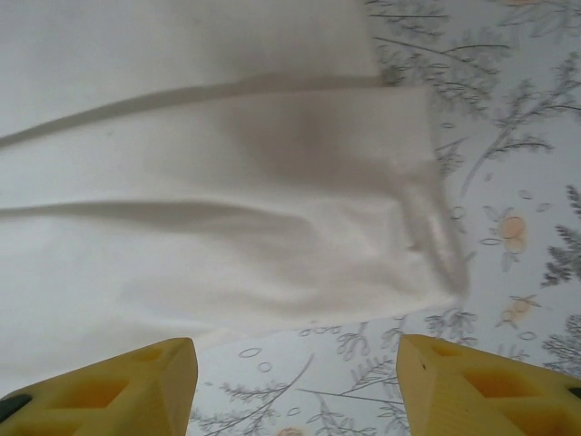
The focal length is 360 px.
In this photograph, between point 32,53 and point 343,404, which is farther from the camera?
point 343,404

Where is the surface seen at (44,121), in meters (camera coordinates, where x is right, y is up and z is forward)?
(-0.118, 0.046, 0.166)

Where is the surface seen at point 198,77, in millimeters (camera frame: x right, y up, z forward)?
(-45, 66, 167)

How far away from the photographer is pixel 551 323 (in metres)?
0.19

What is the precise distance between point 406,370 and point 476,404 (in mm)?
30

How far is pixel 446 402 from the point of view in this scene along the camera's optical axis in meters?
0.07

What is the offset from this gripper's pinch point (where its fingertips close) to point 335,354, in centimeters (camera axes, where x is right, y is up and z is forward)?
(2.1, -3.7, 9.4)

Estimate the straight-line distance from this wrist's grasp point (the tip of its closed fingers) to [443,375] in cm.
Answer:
3.8

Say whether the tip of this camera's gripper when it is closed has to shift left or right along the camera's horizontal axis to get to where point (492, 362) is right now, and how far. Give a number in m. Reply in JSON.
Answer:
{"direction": "right", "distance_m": 0.040}

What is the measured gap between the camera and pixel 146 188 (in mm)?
172

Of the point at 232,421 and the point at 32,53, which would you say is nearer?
the point at 32,53

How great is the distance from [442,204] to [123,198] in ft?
0.52

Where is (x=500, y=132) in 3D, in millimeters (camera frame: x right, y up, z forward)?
(104, 43, 176)

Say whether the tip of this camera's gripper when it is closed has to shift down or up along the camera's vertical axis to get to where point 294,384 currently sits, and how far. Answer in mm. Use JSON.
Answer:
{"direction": "down", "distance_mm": 53}

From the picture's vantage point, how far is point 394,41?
16.8cm

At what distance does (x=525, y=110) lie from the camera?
0.17 meters

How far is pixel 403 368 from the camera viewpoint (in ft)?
0.30

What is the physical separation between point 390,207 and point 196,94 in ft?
0.36

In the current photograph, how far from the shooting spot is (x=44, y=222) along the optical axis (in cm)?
17.2

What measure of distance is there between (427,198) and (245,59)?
4.40 inches

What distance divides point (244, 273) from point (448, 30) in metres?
0.15

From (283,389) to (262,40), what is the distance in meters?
0.18

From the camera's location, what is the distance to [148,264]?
0.18 m

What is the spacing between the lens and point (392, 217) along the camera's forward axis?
0.18 metres
